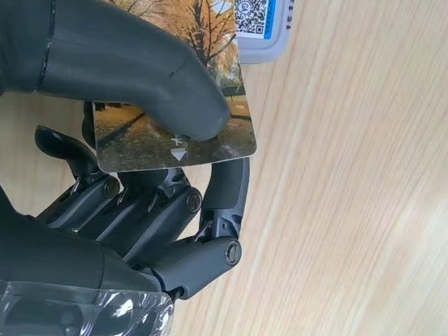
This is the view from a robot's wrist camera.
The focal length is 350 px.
**Is the separation between the QR code near column 250, row 8 and the camera under 0.2m?**
Yep.

**Is the separation between pixel column 269, row 82 and the camera under 0.32m?**
Yep.

**Is the separation between pixel column 313, row 170 and the camera under 0.1m?**
Nope.

**Is the separation between pixel column 428, row 156 and the camera under 0.1m?**
Nope.

**Is the separation between pixel column 340, row 316 and the camera under 0.7m?**
Yep.

**Is the separation between pixel column 32, row 179 and the camera under 0.3m?**
Yep.

**At what distance from the camera does pixel column 326, row 197 appear? Give it in m.**
0.229m.

